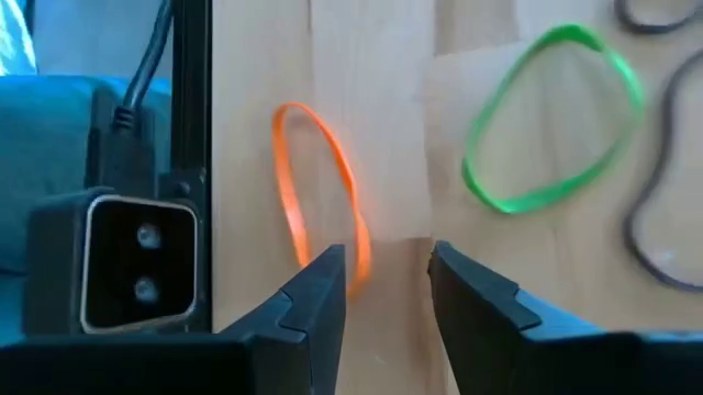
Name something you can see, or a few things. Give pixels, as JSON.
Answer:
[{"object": "green band", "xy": [549, 122]}]

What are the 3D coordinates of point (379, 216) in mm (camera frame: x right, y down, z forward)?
(8, 7, 135)

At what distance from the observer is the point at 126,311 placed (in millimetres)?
113

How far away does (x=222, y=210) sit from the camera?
15.4 centimetres

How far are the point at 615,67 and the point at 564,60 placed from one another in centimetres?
1.6

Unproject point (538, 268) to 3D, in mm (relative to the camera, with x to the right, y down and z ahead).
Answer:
(60, 24, 119)

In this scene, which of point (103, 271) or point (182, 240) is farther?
point (182, 240)

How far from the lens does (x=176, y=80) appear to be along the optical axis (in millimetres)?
170

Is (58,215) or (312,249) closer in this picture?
(58,215)

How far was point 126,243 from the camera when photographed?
0.116 meters

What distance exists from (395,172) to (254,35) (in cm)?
9.3

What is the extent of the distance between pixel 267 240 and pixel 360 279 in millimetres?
43

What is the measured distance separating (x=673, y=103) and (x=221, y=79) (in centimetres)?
17.4

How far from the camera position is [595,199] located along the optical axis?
0.384 ft

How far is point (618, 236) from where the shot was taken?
114 millimetres

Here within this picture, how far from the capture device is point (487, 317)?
69 mm

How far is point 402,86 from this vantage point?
140mm

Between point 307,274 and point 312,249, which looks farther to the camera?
point 312,249
